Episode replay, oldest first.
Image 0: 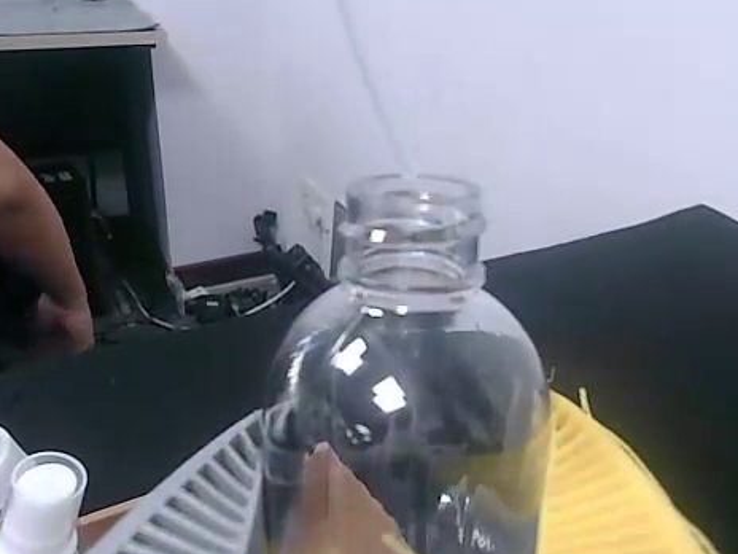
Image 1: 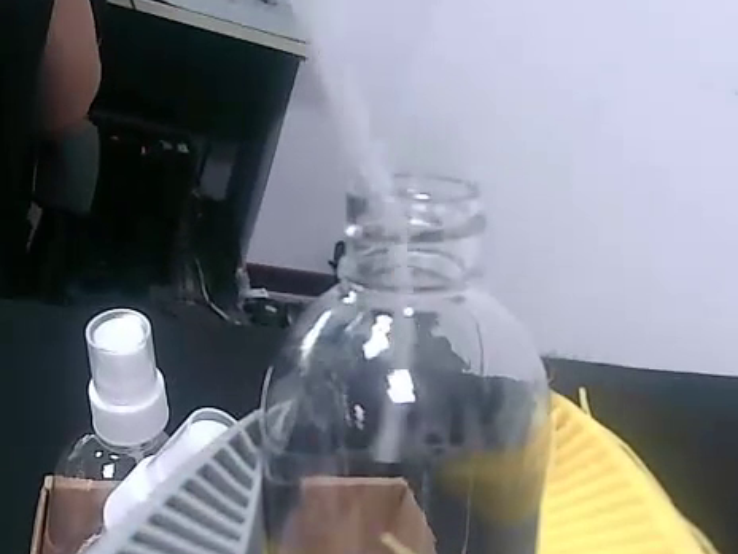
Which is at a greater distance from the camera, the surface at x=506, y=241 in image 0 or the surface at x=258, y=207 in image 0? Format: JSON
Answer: {"result": "surface at x=258, y=207 in image 0"}
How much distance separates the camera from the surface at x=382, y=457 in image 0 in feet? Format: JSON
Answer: {"result_ft": 0.3}
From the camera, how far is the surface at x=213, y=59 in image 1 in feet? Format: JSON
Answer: {"result_ft": 5.5}
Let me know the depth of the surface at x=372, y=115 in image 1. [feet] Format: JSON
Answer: {"result_ft": 5.8}
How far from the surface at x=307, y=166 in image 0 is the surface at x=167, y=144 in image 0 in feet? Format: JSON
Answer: {"result_ft": 1.2}
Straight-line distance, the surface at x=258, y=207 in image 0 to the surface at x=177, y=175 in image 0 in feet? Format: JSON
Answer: {"result_ft": 0.7}
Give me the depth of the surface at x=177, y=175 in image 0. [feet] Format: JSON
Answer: {"result_ft": 6.0}
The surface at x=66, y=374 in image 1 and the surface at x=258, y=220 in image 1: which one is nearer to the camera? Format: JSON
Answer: {"result": "surface at x=66, y=374 in image 1"}
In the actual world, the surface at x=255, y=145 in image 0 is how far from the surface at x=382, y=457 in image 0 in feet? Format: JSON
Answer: {"result_ft": 5.9}
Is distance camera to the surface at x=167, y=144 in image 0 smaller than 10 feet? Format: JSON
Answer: {"result": true}
